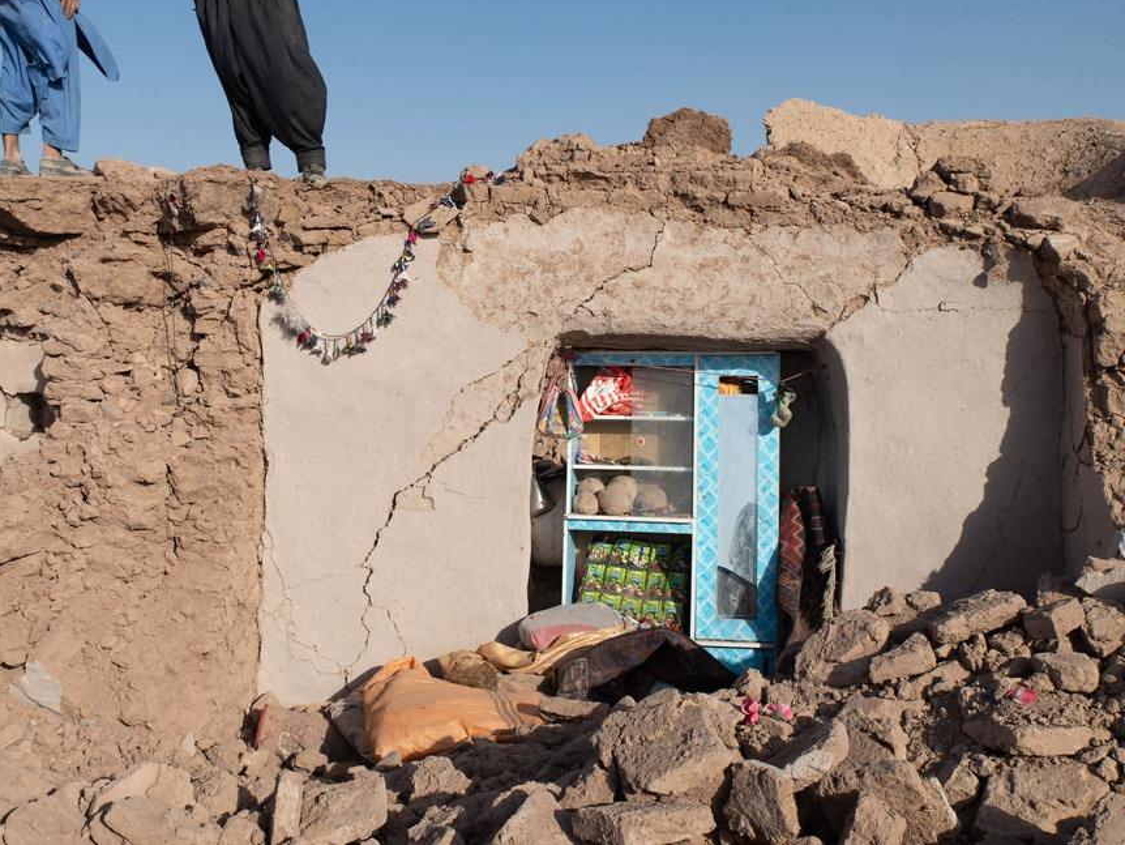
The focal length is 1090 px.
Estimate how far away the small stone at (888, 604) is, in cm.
407.0
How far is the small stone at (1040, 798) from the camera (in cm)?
281.4
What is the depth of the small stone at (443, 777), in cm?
353.7
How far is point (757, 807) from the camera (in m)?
2.842
